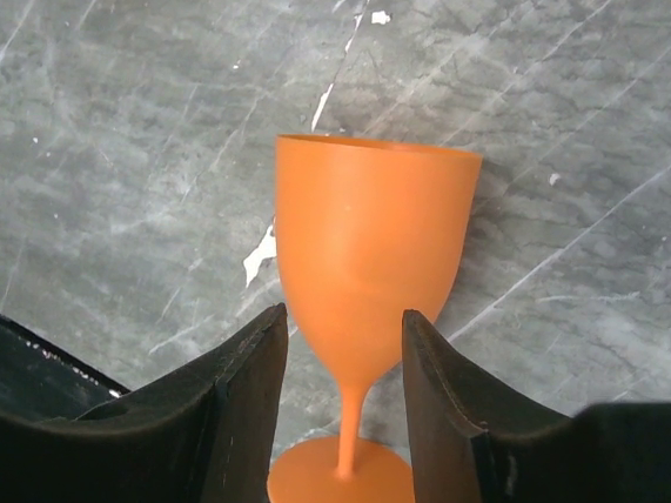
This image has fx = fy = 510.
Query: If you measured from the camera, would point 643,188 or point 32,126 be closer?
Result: Point 643,188.
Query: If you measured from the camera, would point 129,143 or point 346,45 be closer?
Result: Point 346,45.
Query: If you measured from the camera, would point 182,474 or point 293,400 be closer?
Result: Point 182,474.
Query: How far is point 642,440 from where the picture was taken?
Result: 3.1 cm.
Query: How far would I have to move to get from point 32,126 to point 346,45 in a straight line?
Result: 19.0 cm.
